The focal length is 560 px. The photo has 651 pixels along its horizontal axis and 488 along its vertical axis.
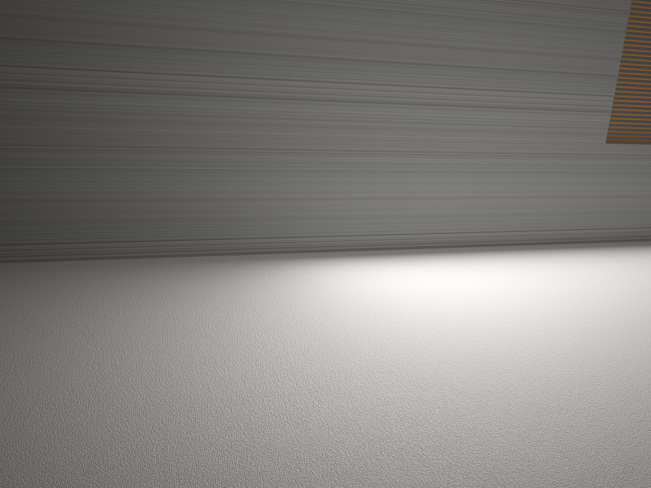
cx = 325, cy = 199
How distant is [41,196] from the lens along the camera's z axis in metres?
2.77

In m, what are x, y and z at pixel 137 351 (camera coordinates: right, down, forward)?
(-0.69, 0.56, 2.07)

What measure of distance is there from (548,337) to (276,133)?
1644mm

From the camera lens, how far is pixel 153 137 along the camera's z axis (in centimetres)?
284

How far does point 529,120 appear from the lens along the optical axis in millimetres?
3375

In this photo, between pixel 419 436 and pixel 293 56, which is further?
pixel 293 56

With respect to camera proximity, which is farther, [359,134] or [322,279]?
[359,134]

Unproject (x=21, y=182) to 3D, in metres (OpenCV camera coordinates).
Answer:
(-1.48, -0.08, 2.73)

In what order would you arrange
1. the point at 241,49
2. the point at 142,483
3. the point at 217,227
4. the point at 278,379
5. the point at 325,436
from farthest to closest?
the point at 217,227, the point at 241,49, the point at 278,379, the point at 325,436, the point at 142,483

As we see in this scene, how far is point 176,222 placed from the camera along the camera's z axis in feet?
9.77

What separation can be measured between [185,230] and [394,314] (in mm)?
1216

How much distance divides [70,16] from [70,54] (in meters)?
0.17

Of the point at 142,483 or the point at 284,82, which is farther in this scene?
the point at 284,82

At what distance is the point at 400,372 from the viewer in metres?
2.04

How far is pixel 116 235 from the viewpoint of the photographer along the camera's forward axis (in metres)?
2.91

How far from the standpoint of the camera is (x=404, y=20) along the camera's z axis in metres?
3.02

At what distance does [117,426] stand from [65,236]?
146 centimetres

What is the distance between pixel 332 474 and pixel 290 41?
2086mm

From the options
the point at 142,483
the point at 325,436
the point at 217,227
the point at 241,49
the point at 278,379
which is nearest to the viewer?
the point at 142,483

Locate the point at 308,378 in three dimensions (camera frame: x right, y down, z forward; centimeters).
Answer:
(-6, 63, 197)

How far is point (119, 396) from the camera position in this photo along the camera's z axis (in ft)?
5.90

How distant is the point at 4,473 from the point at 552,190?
3175mm

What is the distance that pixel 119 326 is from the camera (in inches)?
88.5
